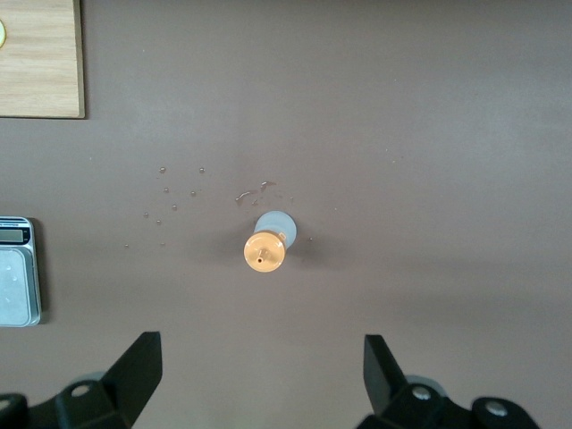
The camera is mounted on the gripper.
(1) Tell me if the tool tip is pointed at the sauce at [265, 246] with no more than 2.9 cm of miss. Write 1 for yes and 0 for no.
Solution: 1
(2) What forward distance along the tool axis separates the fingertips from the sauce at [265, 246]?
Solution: about 10.8 in
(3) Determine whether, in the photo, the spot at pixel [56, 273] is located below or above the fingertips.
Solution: above
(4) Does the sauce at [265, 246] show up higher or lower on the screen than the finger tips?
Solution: higher
